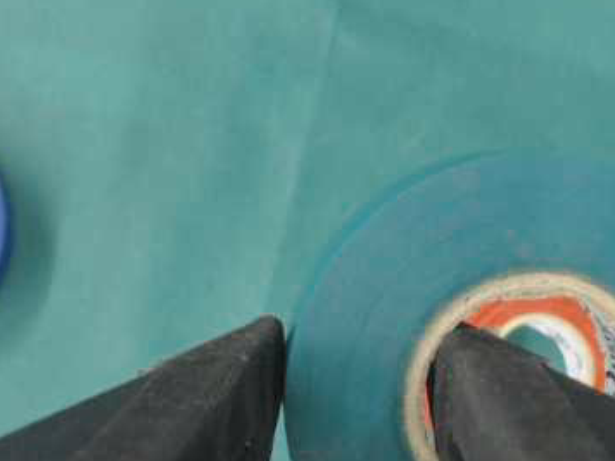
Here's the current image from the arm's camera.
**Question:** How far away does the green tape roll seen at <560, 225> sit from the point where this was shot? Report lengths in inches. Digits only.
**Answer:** 5

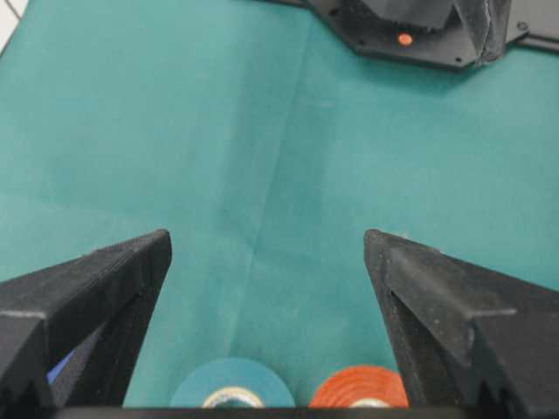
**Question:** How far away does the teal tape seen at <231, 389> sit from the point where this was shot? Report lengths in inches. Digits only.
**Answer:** 12

